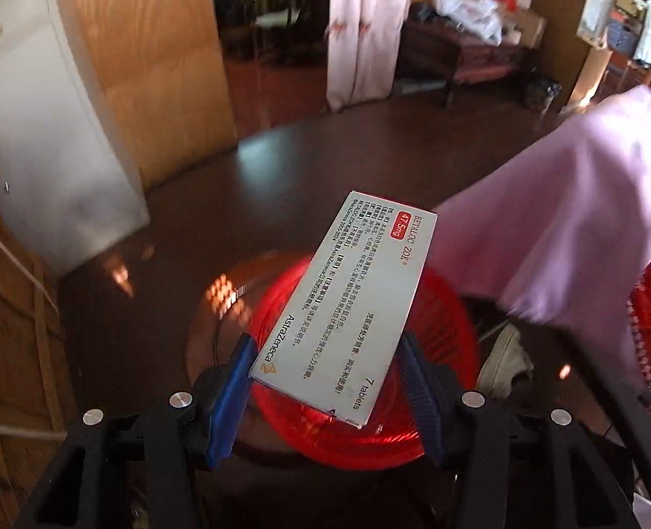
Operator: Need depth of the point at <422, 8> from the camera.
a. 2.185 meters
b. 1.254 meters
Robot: b
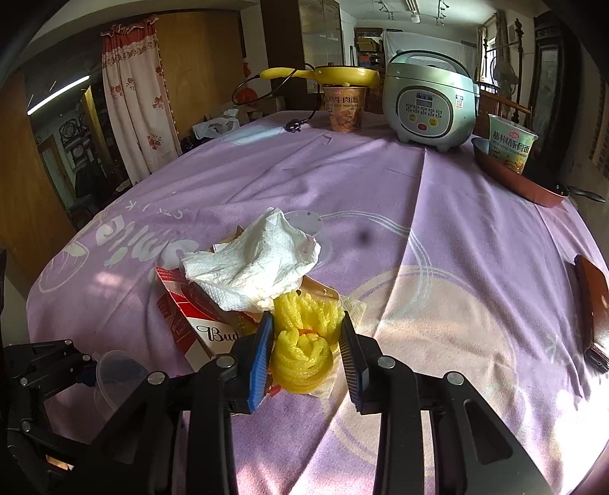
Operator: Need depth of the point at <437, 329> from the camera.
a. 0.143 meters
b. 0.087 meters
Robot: a
